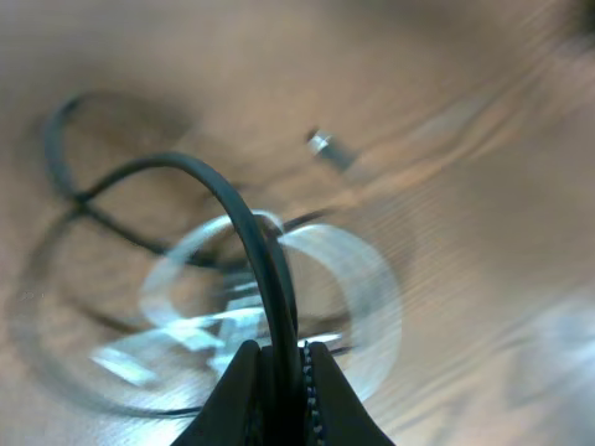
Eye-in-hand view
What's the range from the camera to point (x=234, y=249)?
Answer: about 29.7 centimetres
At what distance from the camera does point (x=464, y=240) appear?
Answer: about 37.4 centimetres
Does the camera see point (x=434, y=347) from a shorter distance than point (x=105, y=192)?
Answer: nope
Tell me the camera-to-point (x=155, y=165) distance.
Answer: about 28.5 centimetres
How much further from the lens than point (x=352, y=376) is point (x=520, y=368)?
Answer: about 6.0 centimetres
